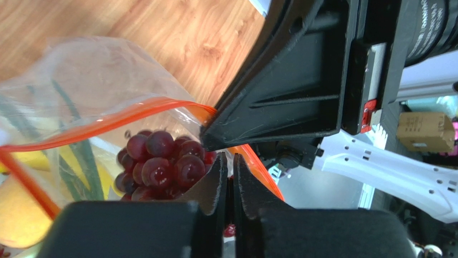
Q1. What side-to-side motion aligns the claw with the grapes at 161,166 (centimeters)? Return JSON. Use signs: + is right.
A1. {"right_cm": -4.5}

